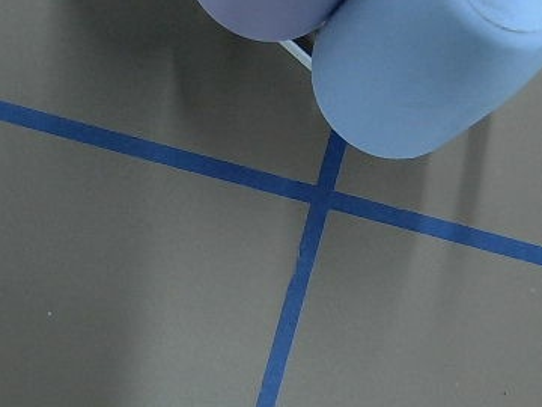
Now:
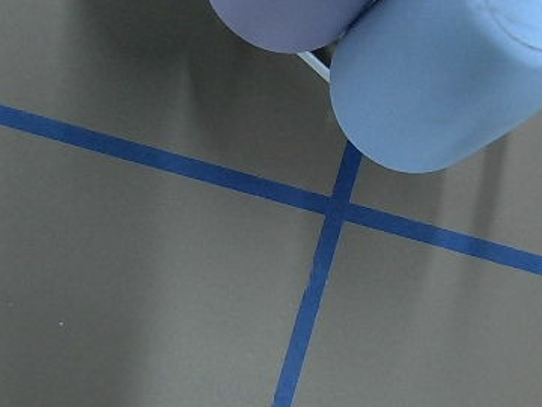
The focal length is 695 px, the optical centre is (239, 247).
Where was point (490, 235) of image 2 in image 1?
[473, 222]
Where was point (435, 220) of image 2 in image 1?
[419, 208]
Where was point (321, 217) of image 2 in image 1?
[306, 206]
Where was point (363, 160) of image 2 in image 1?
[347, 148]
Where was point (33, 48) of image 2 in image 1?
[19, 41]
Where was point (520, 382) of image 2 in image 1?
[505, 367]
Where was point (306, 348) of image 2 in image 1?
[293, 336]
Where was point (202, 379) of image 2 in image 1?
[190, 367]
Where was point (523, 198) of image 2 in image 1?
[505, 185]
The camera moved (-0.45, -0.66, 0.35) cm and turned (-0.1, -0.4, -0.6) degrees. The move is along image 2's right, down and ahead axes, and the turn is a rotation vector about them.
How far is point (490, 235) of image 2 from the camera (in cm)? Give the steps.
Same point in image 1: (473, 222)
Lens distortion: small
With the camera's turn undone = (473, 222) rotated by (0.1, 0.4, 0.6) degrees = (479, 223)
Parallax in y = 223 - 235 = -12 px
Pixels from centre = 223 - 247 = -24 px
Depth = (focal length · move down - pixels from centre · move ahead) / parallax = (695 · (-0.66) - (-24) · 0.35) / (-12) = (-458.7 - (-8.4)) / (-12) = -450.3 / (-12) = 37.5 cm
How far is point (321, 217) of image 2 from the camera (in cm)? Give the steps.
Same point in image 1: (306, 206)
Lens distortion: small
With the camera's turn undone = (306, 206) rotated by (0.1, 0.4, 0.6) degrees = (311, 205)
Parallax in y = 205 - 217 = -12 px
Pixels from centre = 205 - 247 = -42 px
Depth = (focal length · move down - pixels from centre · move ahead) / parallax = (695 · (-0.66) - (-42) · 0.35) / (-12) = (-458.7 - (-14.7)) / (-12) = -444 / (-12) = 37.0 cm
